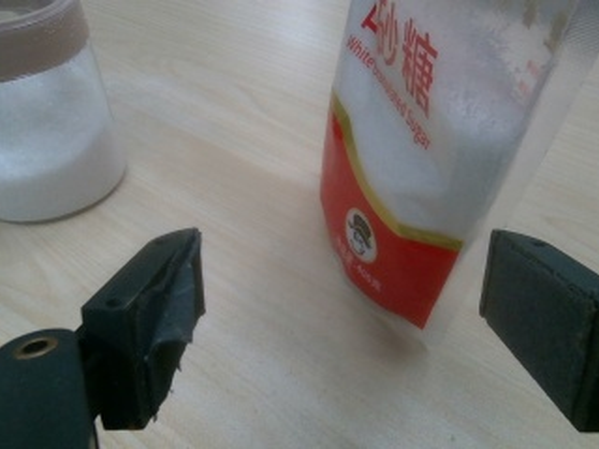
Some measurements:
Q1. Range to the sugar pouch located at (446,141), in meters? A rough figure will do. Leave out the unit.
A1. 0.11

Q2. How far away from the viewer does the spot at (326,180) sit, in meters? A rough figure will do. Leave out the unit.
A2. 0.18

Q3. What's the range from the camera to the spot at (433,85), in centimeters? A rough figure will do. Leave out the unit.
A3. 11

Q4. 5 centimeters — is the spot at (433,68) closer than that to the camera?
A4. No.

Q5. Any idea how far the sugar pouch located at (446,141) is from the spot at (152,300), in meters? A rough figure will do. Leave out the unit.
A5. 0.09

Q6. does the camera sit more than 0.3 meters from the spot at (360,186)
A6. No.

